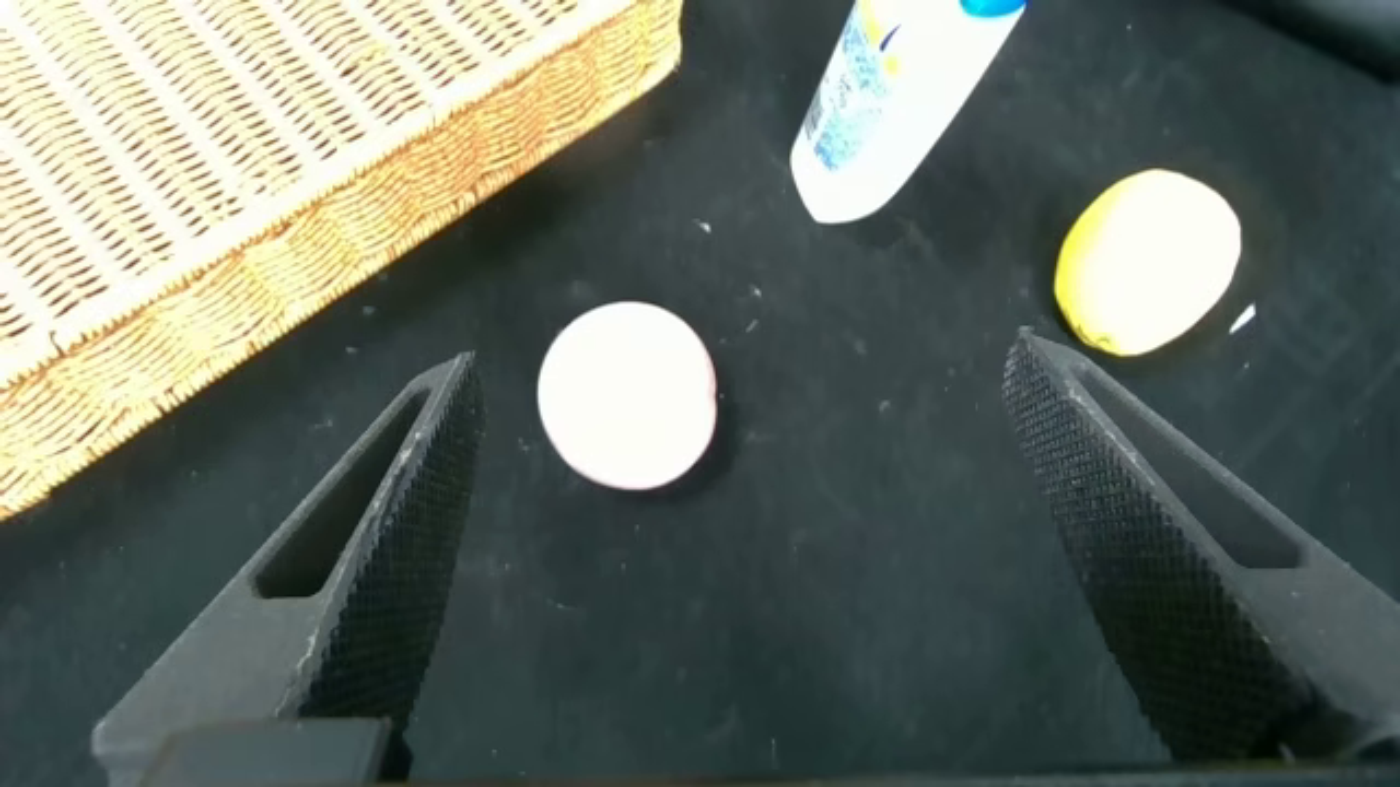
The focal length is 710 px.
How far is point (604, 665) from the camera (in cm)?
25.8
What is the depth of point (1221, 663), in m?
0.07
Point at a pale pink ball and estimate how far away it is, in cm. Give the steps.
Position in the image: (628, 394)
Edges: (626, 302), (626, 490)
Size in the image = 490 - 302 = 188 px
Actual size: about 6.8 cm
Distance from the camera = focal length * actual size / size in the image = 710 * 6.8 / 188 = 25.7 cm
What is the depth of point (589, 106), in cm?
30.9
